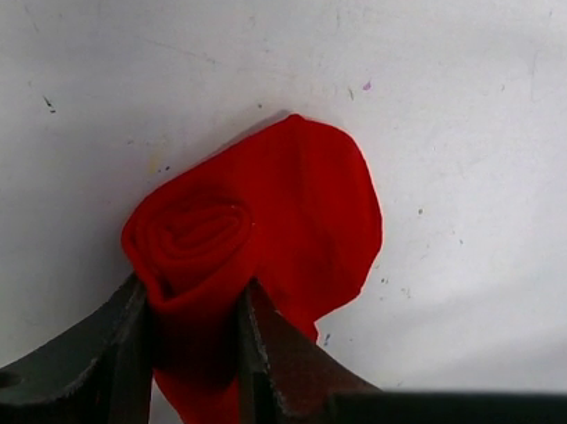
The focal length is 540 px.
Prompt: What is the distance that the fingertips are from the red sock at (279, 208) (mm)?
Response: roughly 34 mm

